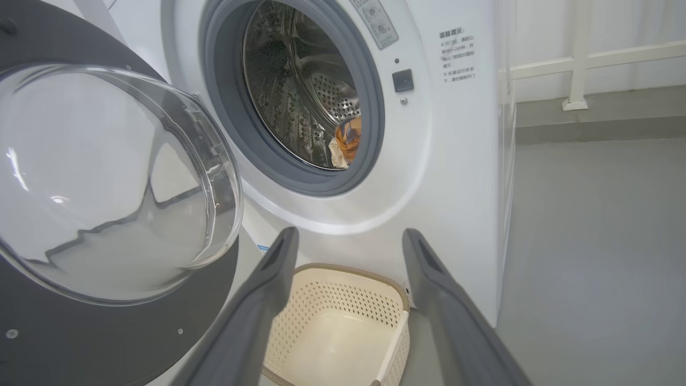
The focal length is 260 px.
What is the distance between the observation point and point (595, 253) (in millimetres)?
535

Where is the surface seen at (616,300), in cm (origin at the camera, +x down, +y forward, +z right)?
(15.6, 44.9, 49.9)

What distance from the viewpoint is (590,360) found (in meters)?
0.39

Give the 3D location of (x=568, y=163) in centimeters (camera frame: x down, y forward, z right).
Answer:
(-15.9, 79.3, 71.0)

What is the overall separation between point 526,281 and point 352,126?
47.7cm

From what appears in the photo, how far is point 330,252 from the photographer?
21.95 inches

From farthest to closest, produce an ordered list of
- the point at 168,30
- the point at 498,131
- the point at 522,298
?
1. the point at 522,298
2. the point at 168,30
3. the point at 498,131

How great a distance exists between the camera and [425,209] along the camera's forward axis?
1.209ft

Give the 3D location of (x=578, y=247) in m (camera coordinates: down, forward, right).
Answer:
(0.073, 0.560, 0.525)

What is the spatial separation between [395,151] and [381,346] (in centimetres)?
39.4

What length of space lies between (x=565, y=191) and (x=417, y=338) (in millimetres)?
592

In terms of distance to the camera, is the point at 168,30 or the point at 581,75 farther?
the point at 581,75

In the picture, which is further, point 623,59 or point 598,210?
point 623,59

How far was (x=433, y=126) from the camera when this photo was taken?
296 mm

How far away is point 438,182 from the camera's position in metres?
0.33

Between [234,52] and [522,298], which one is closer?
[234,52]

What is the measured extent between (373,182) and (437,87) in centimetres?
17.2

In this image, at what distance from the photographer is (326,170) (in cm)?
54.6

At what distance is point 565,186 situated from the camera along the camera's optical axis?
71.7 centimetres

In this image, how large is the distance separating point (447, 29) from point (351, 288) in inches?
18.41

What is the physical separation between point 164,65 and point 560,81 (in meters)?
1.23

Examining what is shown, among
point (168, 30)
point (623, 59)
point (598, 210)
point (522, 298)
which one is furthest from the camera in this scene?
point (623, 59)

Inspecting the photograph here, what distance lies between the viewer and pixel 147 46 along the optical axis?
0.43 meters
